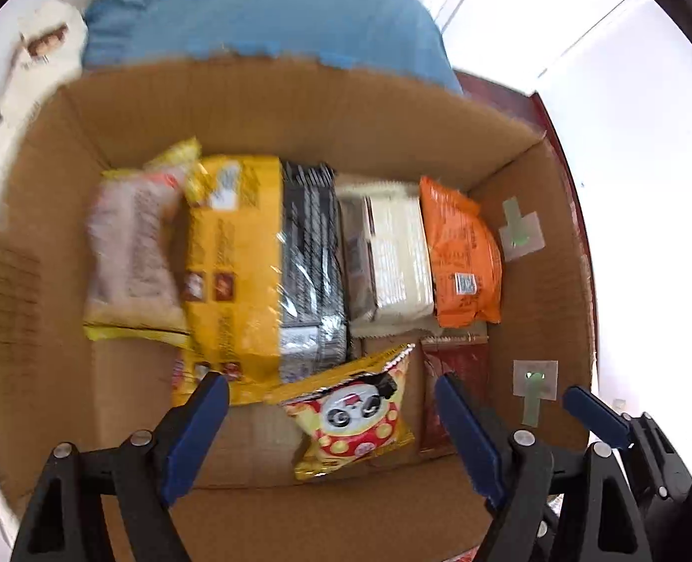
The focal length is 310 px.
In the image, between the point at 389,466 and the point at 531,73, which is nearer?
the point at 389,466

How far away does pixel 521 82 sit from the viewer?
143.6 cm

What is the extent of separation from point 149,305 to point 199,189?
0.077 metres

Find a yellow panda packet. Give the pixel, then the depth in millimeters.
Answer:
(353, 410), 155 millimeters

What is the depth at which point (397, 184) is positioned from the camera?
221mm

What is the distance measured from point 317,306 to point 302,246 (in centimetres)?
3.9

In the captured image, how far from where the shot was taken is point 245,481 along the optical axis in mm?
170

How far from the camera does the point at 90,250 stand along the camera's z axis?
0.154 m

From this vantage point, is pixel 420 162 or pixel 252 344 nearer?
pixel 252 344

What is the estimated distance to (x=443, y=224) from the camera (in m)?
0.217

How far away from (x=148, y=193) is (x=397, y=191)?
17.0cm

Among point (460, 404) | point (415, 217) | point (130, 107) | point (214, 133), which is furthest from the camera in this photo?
point (415, 217)

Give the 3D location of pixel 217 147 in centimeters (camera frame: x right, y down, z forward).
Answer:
(-9.1, -9.7, 19.1)

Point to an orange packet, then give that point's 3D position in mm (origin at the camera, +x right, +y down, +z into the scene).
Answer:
[462,262], at (86, -14, 213)

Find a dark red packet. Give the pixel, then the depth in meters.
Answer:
(468, 357), 0.232 meters

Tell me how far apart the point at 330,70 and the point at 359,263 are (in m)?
0.125

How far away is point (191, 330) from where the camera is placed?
16.0 centimetres

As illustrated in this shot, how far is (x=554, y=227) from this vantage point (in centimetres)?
18.7

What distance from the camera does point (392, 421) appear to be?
0.165 meters

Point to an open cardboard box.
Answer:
[278,107]

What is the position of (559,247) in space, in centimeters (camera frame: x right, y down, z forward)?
(15.6, -2.6, 18.4)
